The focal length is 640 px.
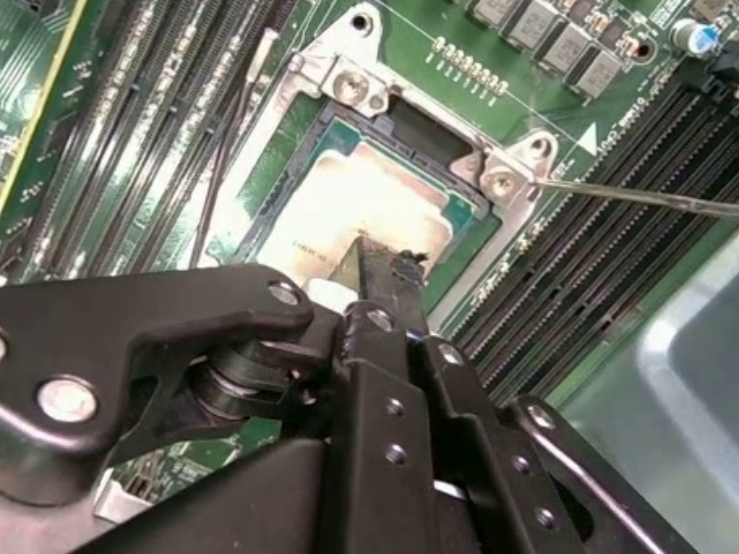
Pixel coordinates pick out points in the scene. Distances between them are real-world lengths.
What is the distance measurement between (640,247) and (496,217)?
4.2 cm

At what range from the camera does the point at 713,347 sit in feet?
0.592

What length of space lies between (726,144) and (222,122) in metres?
0.129

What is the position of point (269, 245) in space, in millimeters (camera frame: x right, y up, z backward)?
(-27, 8, -172)

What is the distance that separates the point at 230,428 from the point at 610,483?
66 mm

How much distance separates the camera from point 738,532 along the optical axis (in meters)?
0.143

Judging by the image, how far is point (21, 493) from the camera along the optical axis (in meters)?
0.062

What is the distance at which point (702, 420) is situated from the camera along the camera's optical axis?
0.169m

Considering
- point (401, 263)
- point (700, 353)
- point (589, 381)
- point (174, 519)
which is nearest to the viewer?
point (174, 519)

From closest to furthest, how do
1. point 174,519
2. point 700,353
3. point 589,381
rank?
point 174,519 → point 700,353 → point 589,381

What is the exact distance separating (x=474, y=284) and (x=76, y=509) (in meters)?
0.139

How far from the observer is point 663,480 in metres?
0.166

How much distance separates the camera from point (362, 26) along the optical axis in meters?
0.156

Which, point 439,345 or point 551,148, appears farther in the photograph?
point 551,148

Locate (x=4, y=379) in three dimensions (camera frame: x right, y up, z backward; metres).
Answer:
(-0.038, -0.011, -0.064)

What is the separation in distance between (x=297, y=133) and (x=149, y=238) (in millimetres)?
50

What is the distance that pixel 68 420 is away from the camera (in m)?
0.064

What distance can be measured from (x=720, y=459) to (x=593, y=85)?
0.315ft

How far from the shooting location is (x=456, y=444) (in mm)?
103

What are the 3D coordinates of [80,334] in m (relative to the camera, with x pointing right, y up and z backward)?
(-0.036, -0.007, -0.076)

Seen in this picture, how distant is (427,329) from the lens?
0.143 m

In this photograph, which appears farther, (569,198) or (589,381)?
(589,381)

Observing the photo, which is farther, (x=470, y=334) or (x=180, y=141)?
(x=470, y=334)
